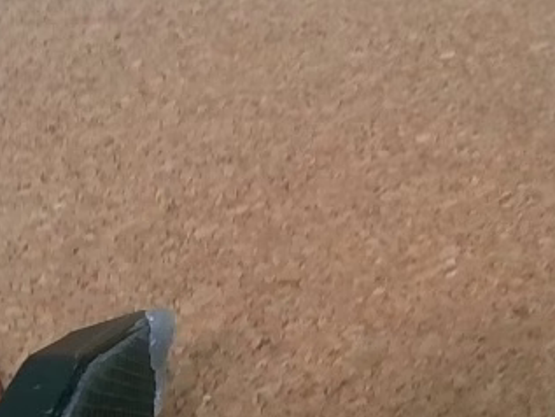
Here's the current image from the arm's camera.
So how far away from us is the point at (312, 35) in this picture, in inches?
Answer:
~7.4 in
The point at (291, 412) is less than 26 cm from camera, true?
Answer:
yes
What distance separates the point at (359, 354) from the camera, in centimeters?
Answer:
~11.5 cm
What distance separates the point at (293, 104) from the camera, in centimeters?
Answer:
~16.7 cm
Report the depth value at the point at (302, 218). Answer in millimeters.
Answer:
~139 mm
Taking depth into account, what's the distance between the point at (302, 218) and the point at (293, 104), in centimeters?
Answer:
~3.8 cm
